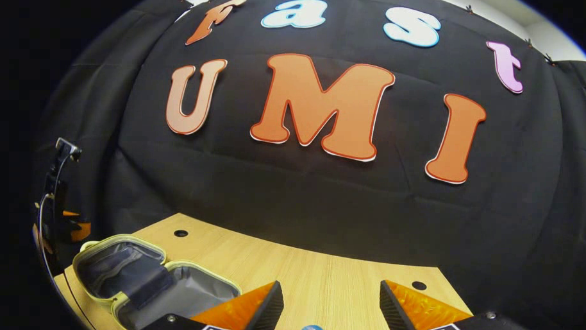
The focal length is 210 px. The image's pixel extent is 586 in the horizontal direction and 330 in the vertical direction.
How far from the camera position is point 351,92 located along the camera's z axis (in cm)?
50.9

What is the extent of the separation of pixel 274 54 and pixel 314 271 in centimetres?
76.4

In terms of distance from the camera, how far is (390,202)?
1.755ft

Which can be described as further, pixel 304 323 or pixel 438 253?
pixel 438 253

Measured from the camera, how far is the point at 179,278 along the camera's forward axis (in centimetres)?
36.9

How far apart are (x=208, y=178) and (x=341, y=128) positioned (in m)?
0.474

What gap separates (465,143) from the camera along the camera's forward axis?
0.437 metres

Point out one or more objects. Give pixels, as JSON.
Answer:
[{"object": "suitcase", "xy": [154, 281]}]

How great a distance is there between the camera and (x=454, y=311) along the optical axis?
5.6 centimetres

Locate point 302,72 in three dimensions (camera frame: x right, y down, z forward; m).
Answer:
(0.016, -0.303, 0.538)

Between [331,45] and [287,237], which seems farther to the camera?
[287,237]

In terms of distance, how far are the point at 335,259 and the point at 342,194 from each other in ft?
0.893

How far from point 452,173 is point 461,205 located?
13.0 centimetres

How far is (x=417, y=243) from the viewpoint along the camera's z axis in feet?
1.764

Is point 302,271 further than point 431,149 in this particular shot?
Yes

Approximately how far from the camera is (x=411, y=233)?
535mm

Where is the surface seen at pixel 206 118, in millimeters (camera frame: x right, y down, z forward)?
(-295, -184, 640)

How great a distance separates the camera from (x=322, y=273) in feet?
1.748
